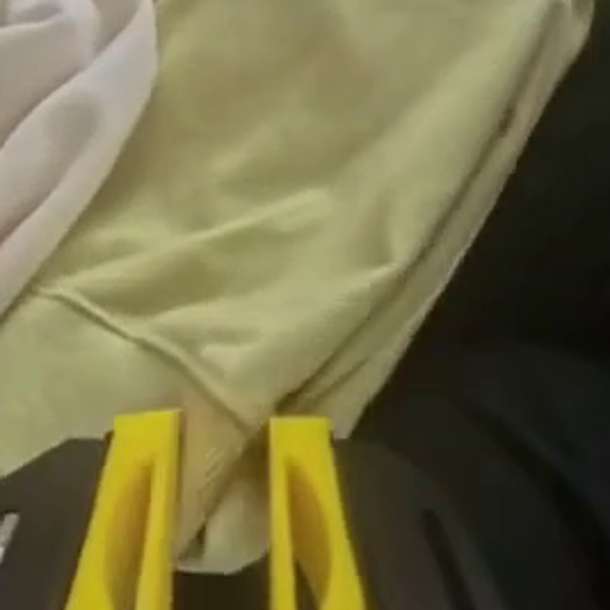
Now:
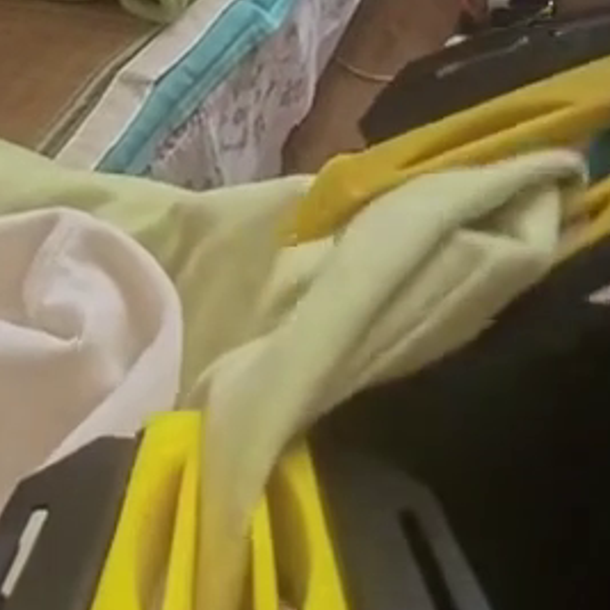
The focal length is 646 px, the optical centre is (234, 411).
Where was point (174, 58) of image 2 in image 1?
out of view
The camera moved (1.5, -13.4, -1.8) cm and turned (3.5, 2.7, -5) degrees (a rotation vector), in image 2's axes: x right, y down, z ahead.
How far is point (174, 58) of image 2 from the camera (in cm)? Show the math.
In image 1: out of view, so can't triangulate
Depth by eye ≈ 51.4 cm
